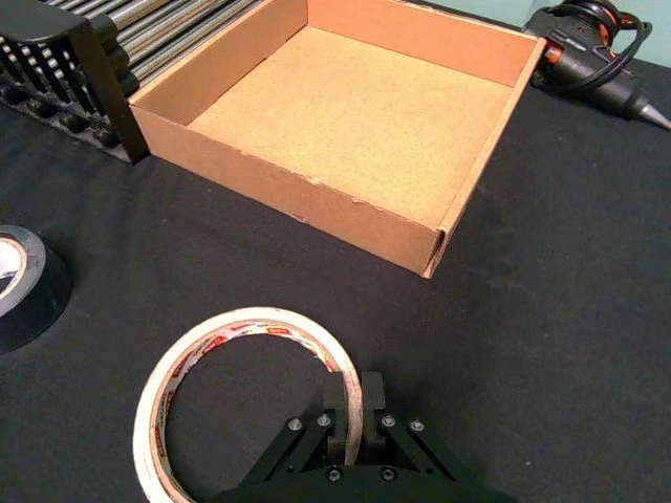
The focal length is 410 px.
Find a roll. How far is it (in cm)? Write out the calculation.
Location: (36, 285)
Endpoints: (36, 235), (36, 336)
Apparent size = 336 - 235 = 101 px
Real size ≈ 4.9 cm
Distance from the camera = focal length * real size / apparent size = 410 * 4.9 / 101 = 19.9 cm
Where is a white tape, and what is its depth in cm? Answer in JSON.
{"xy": [224, 327], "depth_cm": 19.1}
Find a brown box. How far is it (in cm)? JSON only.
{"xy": [352, 114], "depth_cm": 29.3}
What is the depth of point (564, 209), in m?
0.24
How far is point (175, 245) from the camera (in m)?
0.23
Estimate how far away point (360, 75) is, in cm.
32.0
